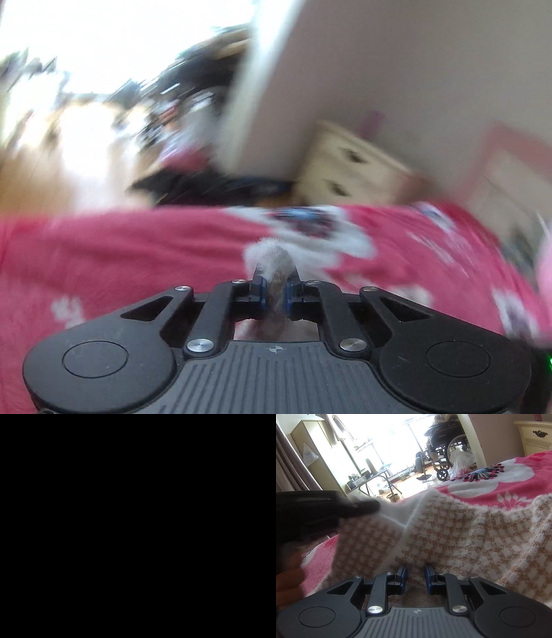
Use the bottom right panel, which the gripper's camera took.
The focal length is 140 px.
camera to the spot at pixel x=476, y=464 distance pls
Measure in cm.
128.1 centimeters
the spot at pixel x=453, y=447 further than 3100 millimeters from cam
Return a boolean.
false
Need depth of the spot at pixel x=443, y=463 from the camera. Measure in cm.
167.8 centimeters
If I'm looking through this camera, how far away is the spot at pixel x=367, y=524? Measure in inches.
6.1 inches
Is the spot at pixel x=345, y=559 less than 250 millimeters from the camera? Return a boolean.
true
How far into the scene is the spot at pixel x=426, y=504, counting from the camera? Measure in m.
0.175 meters
